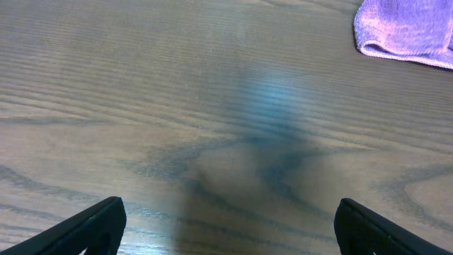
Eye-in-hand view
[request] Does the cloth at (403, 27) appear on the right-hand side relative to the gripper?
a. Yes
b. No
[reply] a
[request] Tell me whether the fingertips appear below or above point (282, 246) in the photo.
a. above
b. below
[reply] a
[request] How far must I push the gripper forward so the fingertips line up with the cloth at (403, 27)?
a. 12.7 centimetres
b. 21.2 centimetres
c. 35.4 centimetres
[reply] b
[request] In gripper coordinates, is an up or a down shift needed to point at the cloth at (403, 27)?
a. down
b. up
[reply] b
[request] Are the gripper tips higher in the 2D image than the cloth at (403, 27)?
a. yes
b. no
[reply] b
